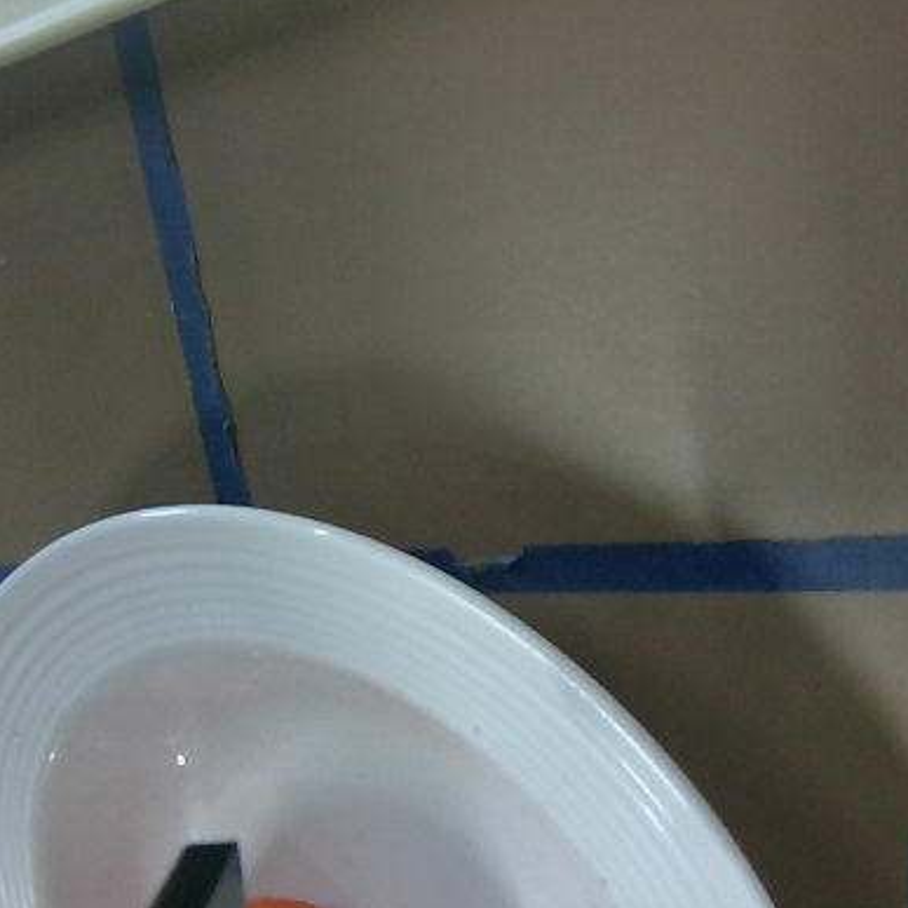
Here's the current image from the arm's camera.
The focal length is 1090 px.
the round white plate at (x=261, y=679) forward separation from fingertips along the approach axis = 2.6 inches.
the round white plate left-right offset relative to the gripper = 2.3 inches left.
